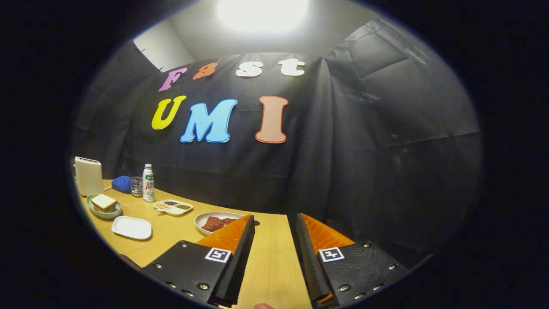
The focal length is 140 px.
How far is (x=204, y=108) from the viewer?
723mm

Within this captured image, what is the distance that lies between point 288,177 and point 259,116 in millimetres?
395

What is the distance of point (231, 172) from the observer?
67.5 cm

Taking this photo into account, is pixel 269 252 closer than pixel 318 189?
Yes

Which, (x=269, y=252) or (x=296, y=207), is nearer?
(x=269, y=252)

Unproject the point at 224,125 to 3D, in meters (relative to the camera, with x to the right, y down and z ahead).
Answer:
(-0.296, -0.216, 0.696)

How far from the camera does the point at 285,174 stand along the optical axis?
0.686 metres

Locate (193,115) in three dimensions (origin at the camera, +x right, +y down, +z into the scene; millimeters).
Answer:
(-537, -321, 719)

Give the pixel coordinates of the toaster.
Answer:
(88, 175)

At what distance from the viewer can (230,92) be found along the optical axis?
74.7cm

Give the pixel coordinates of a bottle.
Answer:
(148, 183)

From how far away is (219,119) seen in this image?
2.305 feet

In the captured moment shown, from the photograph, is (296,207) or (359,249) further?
(296,207)

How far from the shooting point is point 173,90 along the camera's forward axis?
0.771 m

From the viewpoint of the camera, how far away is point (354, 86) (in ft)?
2.210

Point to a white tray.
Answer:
(131,227)

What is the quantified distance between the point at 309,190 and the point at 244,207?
339mm

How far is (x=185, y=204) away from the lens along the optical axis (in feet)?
1.682

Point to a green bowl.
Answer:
[98, 213]

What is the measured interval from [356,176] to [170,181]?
40.81 inches

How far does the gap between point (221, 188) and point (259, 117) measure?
47.2 centimetres

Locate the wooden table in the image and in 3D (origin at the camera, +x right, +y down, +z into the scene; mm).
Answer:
(270, 257), at (-20, 260, 251)
